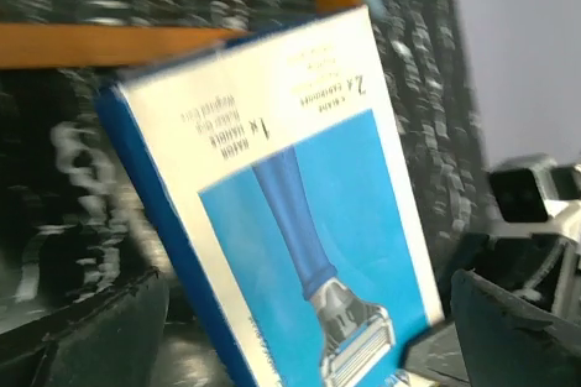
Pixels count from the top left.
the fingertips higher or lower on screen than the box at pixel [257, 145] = Lower.
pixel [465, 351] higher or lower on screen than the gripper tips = Lower.
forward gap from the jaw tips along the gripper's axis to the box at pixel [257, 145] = 6cm.
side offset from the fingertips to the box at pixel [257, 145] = Left: 2cm.
